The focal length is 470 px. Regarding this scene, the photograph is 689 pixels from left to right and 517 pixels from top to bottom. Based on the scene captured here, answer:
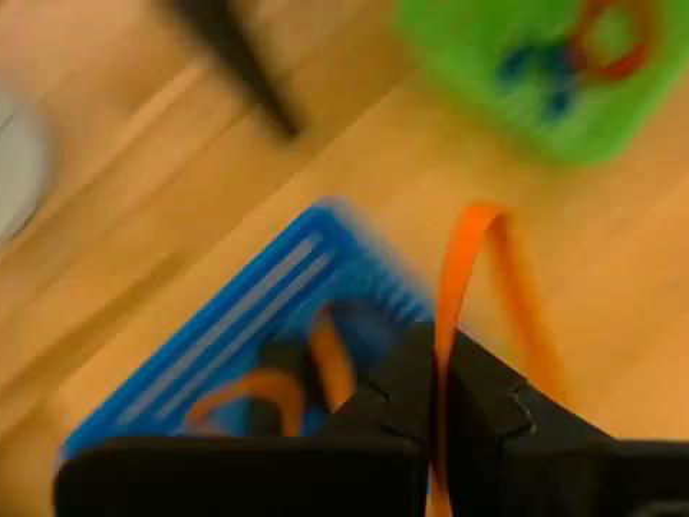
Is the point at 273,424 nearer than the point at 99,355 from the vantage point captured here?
Yes

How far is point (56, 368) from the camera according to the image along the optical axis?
26.2 centimetres

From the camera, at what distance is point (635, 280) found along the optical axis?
221mm

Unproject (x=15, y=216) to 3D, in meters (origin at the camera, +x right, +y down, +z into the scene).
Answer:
(-0.180, -0.023, 0.270)

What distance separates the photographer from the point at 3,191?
27.2cm

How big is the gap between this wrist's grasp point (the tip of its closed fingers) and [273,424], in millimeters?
122

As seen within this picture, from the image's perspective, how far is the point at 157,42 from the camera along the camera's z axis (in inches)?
11.11

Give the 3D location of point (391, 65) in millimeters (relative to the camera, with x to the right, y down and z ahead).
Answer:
(26, -108, 258)

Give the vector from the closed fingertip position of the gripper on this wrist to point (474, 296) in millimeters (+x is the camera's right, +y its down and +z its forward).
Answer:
(47, -1, 125)

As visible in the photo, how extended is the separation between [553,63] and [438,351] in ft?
0.700

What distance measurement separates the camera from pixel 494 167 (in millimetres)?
241

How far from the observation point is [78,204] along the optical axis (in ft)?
0.901

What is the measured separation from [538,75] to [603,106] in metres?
0.038

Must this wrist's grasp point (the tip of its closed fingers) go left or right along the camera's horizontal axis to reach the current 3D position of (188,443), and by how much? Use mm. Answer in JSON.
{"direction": "left", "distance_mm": 31}

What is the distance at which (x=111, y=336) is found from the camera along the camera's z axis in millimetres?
260

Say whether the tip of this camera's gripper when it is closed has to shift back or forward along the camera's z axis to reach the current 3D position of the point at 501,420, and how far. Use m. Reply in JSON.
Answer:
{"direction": "back", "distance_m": 0.047}

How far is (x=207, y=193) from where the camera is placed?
0.264 m

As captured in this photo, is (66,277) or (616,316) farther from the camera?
(66,277)

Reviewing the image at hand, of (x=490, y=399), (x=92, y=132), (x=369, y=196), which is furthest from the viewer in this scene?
(x=92, y=132)

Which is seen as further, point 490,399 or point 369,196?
point 369,196

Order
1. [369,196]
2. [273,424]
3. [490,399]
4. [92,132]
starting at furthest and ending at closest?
[92,132]
[369,196]
[273,424]
[490,399]

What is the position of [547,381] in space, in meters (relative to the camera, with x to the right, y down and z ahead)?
(0.101, 0.061, 0.221)

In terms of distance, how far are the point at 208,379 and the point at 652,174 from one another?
9.83 inches

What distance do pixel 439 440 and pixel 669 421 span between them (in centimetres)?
19.0

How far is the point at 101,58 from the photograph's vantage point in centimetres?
28.6

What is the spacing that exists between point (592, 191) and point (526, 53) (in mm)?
82

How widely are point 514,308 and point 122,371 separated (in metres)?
0.208
